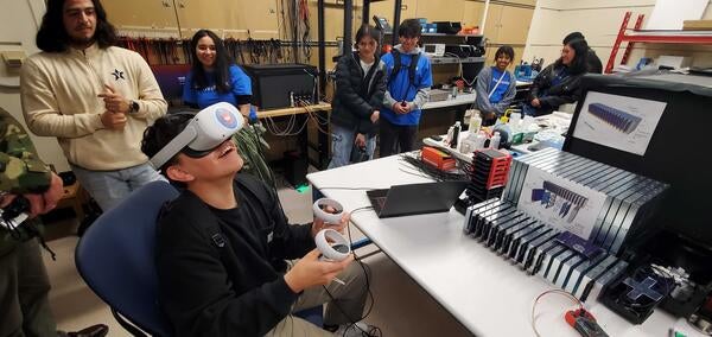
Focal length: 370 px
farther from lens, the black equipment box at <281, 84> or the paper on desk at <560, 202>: The black equipment box.
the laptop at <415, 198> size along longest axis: 0.3 m.
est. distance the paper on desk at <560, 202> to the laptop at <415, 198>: 0.4 m.
